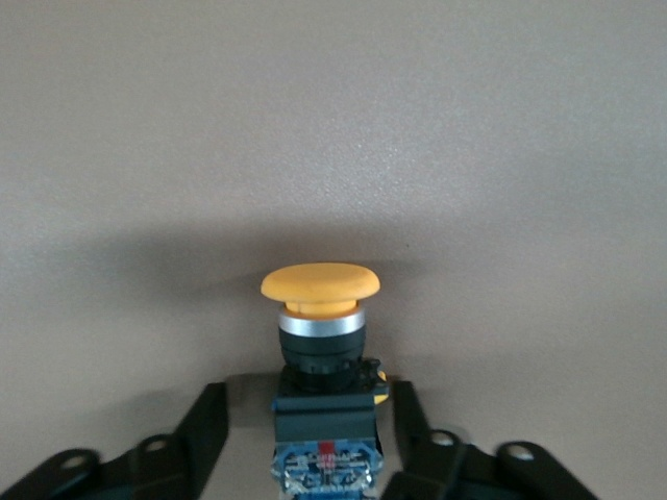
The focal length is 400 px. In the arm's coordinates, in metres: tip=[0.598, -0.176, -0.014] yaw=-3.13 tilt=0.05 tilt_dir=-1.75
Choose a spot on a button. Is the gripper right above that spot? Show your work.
Button: pixel (321, 355)
Going straight down, the gripper lands at: (309, 398)
Offset right in the picture ≈ 0.006 m
Offset up in the picture ≈ 0.027 m
Picture right, in the arm's axes = (cos(yaw), sin(yaw)) = (cos(-3.13), sin(-3.13)) = (-1.000, -0.012)
Picture up, in the arm's axes = (-sin(yaw), cos(yaw)) = (0.012, -1.000)
Move = offset right * picture right + offset up * picture up = 0.006 * (-1.000, -0.012) + 0.027 * (0.012, -1.000) = (-0.006, -0.027) m
Goal = tip + move = (0.598, -0.176) + (-0.006, -0.027) = (0.592, -0.203) m
Distance to move = sqrt((-0.006)^2 + (-0.027)^2) = 0.028 m
Lined up (within 0.02 m)? 0.028 >= 0.02, so no
